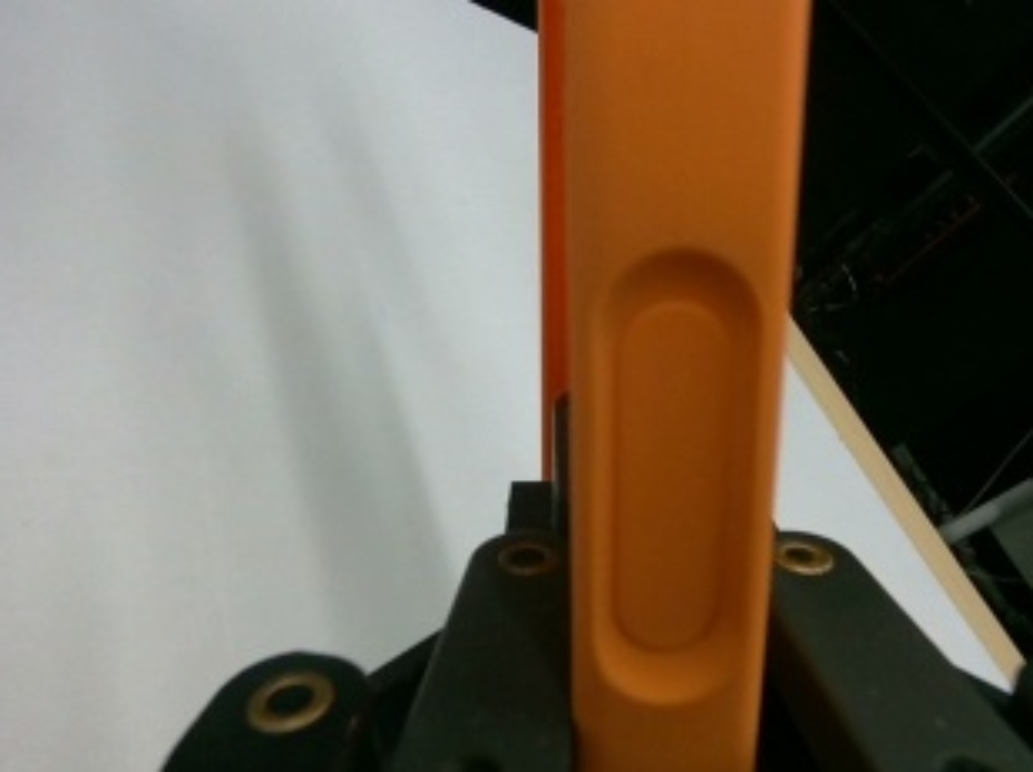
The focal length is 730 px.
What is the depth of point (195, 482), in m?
0.204
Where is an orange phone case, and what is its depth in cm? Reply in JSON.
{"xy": [686, 81], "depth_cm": 4.0}
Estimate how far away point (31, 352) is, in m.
0.199
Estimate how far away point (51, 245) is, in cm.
22.3
